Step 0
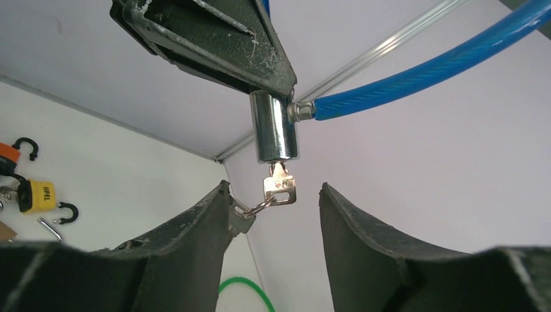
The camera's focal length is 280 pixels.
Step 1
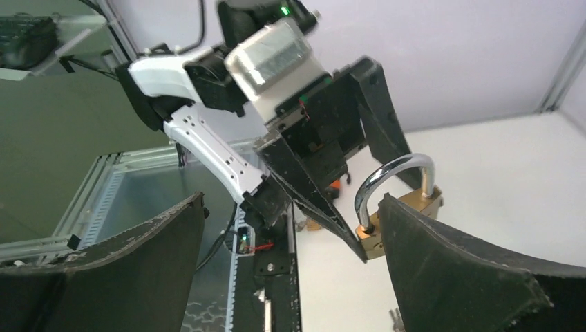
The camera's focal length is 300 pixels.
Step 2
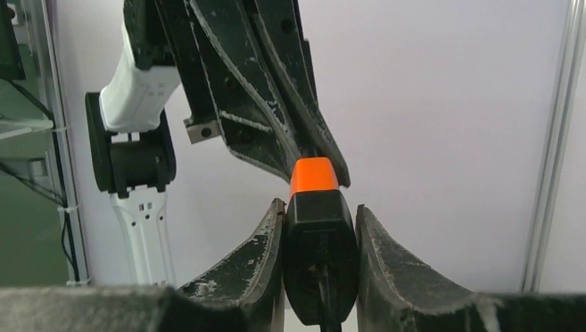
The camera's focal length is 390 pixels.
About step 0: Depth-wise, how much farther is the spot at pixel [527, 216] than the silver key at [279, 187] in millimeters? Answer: about 446 mm
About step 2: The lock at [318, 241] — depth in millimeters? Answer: about 111 mm
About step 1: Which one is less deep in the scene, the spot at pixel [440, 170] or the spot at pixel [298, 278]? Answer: the spot at pixel [298, 278]
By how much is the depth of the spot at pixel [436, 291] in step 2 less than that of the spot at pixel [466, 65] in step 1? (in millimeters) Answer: 655 mm
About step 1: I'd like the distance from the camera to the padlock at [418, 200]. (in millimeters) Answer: about 209 mm
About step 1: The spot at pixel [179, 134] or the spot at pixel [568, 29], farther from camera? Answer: the spot at pixel [568, 29]
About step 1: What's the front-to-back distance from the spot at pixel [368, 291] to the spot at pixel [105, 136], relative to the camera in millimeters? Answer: about 585 mm
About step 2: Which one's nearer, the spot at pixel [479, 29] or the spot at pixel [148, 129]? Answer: the spot at pixel [148, 129]
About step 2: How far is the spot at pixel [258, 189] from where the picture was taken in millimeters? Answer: about 822 mm
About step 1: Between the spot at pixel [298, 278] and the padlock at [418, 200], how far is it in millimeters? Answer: about 410 mm
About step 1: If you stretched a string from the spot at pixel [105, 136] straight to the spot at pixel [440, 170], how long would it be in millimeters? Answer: about 1139 mm
